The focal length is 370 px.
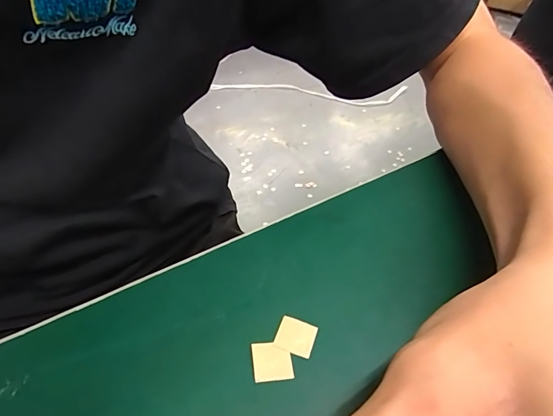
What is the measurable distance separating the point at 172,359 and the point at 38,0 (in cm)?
20.4

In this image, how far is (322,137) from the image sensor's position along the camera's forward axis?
1673 mm

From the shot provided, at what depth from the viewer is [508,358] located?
0.097 meters

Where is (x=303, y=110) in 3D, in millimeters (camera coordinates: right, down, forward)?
(129, -466, 1780)

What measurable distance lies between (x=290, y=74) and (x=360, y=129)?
0.563 meters

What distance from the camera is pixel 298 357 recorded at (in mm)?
150

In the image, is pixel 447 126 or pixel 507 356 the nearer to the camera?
pixel 507 356

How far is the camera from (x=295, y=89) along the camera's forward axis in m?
1.843

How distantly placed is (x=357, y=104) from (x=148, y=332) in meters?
1.834

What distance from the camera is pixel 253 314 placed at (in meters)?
0.161

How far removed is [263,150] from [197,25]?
1.274m

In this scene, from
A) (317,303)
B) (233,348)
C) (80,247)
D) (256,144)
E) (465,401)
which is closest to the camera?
(465,401)

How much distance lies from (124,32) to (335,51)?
5.81 inches

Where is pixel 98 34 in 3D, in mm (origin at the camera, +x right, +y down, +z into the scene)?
(-117, -114, 244)

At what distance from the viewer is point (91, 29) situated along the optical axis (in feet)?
0.779

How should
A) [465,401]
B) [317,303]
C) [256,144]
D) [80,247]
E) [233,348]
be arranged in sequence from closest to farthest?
1. [465,401]
2. [233,348]
3. [317,303]
4. [80,247]
5. [256,144]

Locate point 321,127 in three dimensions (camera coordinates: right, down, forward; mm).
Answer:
(209, -374, 1724)

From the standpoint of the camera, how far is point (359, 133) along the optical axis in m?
1.709

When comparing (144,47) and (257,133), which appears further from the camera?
(257,133)

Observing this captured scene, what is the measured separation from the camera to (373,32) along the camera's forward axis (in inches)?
10.24

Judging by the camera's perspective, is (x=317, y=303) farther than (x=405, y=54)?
No

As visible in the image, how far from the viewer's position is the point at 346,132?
169.8 centimetres

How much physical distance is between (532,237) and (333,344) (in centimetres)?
8.6
